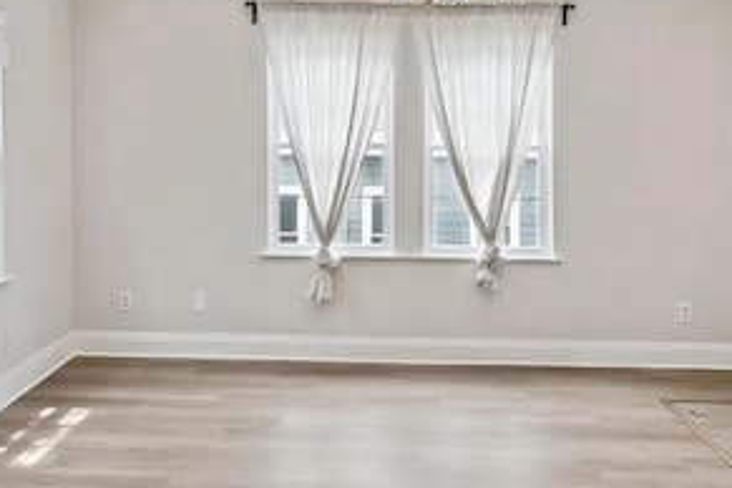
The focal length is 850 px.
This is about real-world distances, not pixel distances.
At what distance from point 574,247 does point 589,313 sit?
16.9 inches

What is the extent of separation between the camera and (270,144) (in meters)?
5.44

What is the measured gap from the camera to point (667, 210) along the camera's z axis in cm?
543

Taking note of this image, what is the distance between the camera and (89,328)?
18.3 feet

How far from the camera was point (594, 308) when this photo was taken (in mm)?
5512

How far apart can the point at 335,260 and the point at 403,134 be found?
917mm

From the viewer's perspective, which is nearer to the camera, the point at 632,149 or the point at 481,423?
the point at 481,423

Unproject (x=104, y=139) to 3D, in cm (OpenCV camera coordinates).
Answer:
(-169, -68, 541)

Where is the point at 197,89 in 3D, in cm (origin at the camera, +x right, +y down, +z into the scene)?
(-109, -100, 536)

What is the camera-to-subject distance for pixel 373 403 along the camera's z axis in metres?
4.74

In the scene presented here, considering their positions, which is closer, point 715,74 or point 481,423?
point 481,423

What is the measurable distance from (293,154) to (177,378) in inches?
60.7

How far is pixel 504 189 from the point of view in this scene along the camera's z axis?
5.32 metres

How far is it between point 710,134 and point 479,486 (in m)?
2.96

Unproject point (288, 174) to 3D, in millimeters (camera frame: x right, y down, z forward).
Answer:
(-511, -462, 5504)

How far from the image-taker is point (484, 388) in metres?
5.05

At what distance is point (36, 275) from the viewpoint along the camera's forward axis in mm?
4987

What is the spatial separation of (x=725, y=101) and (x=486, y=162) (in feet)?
5.15

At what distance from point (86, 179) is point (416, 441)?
2760mm

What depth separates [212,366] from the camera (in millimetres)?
5426

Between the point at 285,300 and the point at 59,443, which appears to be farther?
the point at 285,300
